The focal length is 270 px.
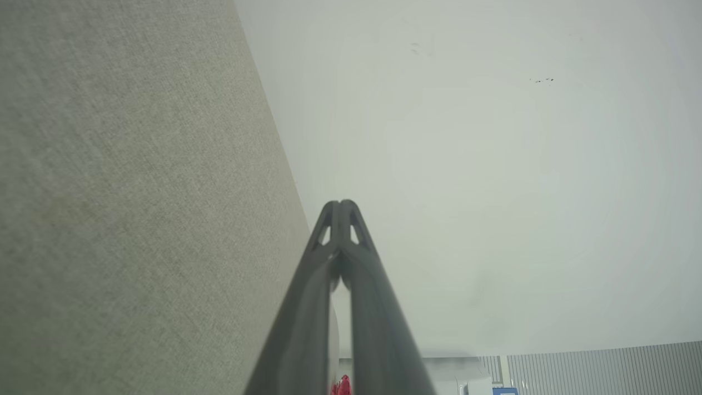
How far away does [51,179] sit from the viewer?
11.7 cm

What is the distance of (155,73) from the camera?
179mm

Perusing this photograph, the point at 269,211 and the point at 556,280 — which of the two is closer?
the point at 269,211

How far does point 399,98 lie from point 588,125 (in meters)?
0.409

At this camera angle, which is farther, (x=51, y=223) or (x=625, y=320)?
(x=625, y=320)

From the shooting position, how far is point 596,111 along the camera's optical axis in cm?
54.5

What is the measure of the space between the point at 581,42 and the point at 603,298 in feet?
2.699

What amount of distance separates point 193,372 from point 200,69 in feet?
0.792

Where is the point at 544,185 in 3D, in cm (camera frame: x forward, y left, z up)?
(65.7, -47.1, 2.8)

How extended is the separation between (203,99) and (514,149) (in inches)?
24.71

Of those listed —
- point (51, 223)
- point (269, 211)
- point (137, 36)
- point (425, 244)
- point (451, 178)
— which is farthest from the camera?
point (425, 244)

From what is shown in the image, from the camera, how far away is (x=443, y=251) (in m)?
0.813

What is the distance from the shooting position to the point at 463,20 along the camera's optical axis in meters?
0.476

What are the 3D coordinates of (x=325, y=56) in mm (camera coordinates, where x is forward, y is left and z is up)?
(523, 52, 276)

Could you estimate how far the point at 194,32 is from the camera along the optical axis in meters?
0.227

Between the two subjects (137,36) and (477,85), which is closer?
(137,36)

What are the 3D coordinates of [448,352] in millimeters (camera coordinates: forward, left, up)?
(1126, -399, -639)

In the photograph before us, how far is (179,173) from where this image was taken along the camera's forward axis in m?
0.194

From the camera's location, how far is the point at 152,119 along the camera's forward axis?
17.4 cm

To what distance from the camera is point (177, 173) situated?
7.54 inches

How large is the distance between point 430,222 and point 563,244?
38.7 cm

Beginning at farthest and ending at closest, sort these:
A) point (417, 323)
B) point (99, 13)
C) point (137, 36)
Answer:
point (417, 323) > point (137, 36) > point (99, 13)

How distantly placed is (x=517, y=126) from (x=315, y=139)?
44.5 centimetres
